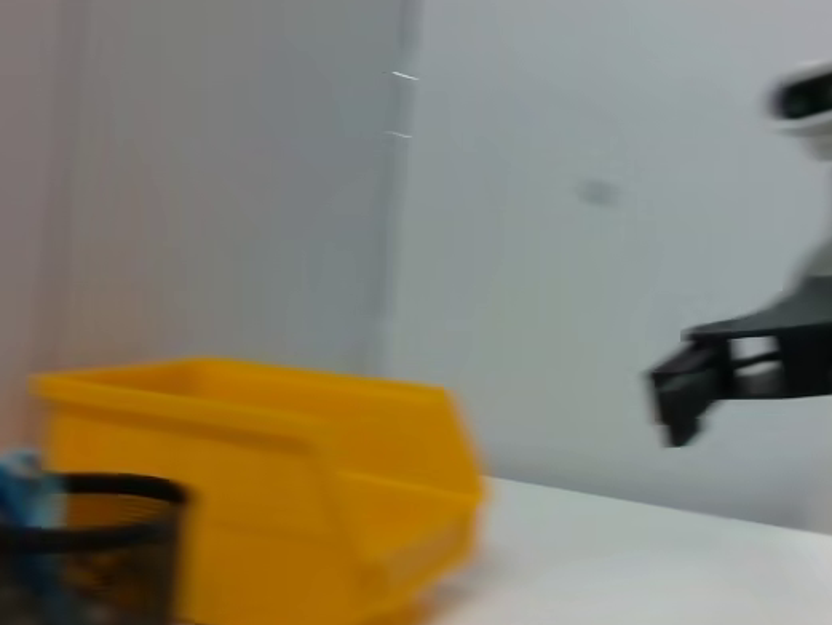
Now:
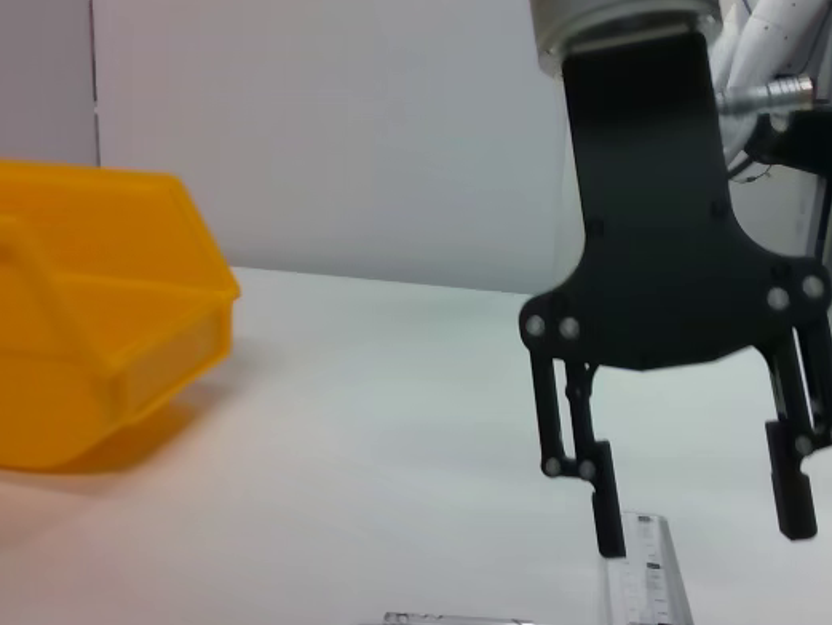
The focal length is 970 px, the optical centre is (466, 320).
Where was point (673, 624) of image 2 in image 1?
out of view
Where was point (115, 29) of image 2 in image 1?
[407, 258]
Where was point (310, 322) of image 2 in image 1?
[550, 535]
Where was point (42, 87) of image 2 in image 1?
[341, 304]
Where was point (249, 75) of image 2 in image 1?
[516, 301]
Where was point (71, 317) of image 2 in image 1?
[341, 505]
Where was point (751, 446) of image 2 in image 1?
out of view
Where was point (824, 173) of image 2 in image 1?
out of view
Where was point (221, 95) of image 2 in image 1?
[489, 317]
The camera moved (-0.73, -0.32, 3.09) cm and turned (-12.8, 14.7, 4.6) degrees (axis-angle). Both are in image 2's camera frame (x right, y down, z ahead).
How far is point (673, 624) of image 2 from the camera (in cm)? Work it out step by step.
Match in image 1: out of view, so can't triangulate
Depth by eye ≈ 34.5 cm
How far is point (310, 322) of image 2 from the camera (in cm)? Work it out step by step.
Match in image 1: (550, 535)
Lens distortion: small
With the camera's turn undone = (550, 535) rotated by (12.8, -14.7, -4.6) degrees = (308, 318)
Shift in y = 318 - 322 = -4 px, too small to triangulate
Depth by eye ≈ 69.3 cm
